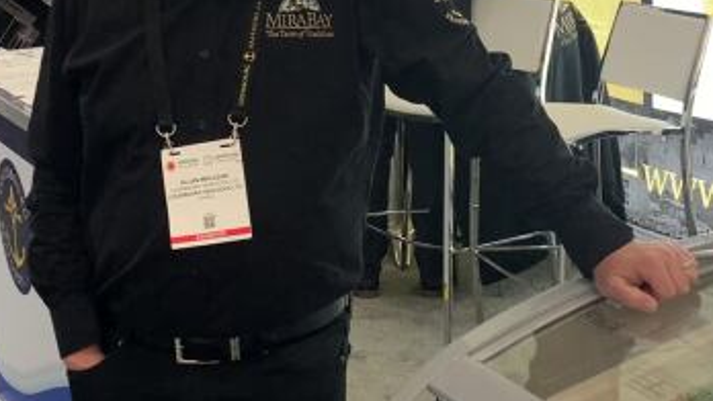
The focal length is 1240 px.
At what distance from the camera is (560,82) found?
4156mm

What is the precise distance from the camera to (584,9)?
4.64 meters

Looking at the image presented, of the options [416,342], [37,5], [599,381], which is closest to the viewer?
[599,381]

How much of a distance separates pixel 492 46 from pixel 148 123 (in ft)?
8.33

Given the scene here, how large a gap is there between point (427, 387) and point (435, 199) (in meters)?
3.03

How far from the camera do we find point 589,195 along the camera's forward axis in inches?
57.2

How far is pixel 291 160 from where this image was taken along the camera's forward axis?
1.48 m

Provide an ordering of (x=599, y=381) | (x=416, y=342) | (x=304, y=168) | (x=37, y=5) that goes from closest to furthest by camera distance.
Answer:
(x=599, y=381)
(x=304, y=168)
(x=416, y=342)
(x=37, y=5)

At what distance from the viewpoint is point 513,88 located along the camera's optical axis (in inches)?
60.4

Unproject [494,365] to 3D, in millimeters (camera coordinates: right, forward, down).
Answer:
(139, 1268, 165)

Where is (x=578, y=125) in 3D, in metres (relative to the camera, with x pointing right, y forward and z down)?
(0.59, 3.35, -0.20)

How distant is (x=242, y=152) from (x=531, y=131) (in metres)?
0.35

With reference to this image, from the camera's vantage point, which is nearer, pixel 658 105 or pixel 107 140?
pixel 107 140

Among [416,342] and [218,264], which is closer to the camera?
[218,264]

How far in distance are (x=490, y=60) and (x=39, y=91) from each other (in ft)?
1.94

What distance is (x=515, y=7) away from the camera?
3783 mm

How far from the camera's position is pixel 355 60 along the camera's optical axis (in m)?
1.52

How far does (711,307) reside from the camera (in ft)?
4.55

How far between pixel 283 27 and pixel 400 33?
0.48 feet

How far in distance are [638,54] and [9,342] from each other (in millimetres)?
1927

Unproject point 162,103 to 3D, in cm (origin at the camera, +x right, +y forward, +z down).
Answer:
(-23, 145, -11)

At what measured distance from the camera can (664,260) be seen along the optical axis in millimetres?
1369

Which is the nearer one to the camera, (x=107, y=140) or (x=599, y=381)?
(x=599, y=381)
